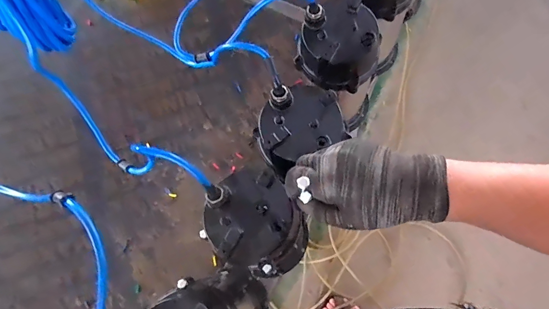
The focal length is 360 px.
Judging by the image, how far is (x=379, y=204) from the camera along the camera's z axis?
0.33m

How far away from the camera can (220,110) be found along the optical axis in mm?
762

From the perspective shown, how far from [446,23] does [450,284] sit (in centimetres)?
120.6

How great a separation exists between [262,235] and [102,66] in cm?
60.7

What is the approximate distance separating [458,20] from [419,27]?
0.18 metres

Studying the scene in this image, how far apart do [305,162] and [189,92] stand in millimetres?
484

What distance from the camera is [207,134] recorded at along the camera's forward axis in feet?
2.46

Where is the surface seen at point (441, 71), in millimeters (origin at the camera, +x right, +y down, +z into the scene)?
(858, -424, 1759)

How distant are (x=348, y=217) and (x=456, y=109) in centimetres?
165.9

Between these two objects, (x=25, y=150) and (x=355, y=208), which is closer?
(x=355, y=208)

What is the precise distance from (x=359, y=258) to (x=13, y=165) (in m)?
1.09

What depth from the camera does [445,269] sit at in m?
1.37

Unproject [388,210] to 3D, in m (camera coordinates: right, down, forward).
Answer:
(0.110, 0.054, 0.337)

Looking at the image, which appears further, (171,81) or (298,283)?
(298,283)

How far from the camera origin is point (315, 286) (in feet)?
4.40

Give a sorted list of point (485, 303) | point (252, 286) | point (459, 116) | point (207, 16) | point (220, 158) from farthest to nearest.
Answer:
1. point (459, 116)
2. point (485, 303)
3. point (207, 16)
4. point (220, 158)
5. point (252, 286)

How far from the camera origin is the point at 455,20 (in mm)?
1635

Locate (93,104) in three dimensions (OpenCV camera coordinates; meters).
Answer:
(-0.375, -0.104, 0.766)

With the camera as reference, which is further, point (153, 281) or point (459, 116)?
point (459, 116)

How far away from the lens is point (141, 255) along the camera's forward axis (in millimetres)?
680

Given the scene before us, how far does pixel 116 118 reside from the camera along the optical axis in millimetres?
756

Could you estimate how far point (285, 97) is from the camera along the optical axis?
1.528ft

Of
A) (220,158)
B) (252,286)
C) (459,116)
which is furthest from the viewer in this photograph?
(459,116)
